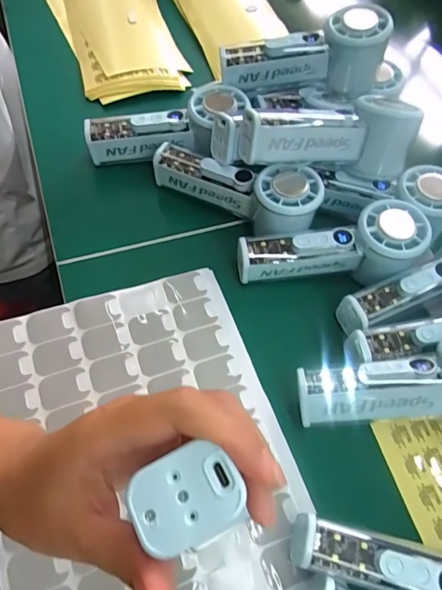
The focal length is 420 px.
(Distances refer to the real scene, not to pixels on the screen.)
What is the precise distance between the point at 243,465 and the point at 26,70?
547 millimetres

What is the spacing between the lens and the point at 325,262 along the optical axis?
0.350 metres

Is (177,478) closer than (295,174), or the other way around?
(177,478)

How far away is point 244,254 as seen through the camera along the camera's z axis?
345 mm

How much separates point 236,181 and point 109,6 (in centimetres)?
33.5

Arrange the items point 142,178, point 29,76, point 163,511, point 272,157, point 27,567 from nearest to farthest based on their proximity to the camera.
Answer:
point 163,511, point 27,567, point 272,157, point 142,178, point 29,76

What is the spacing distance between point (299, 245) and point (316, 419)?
0.135 metres

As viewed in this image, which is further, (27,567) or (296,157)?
(296,157)

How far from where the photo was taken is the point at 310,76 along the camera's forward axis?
408 millimetres

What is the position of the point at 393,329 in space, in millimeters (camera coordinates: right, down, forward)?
(133, 27, 322)

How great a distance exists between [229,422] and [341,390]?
0.160m

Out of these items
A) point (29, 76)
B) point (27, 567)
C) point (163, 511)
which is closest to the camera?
point (163, 511)

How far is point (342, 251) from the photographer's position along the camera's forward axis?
34.3 centimetres

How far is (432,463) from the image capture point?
0.314m

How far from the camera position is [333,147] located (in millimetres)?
351

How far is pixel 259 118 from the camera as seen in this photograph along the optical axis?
32.3 centimetres

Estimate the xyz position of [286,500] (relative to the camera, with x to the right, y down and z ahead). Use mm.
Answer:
(45, 142, 291)

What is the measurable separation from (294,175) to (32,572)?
34.5 centimetres

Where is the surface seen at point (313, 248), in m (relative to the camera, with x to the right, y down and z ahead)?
(0.075, -0.038, 0.340)

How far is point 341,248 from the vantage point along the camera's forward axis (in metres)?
0.342

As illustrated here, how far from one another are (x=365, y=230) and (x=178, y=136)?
0.194 meters

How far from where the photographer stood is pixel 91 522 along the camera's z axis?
16.4cm

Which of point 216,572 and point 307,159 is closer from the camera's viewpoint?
point 216,572
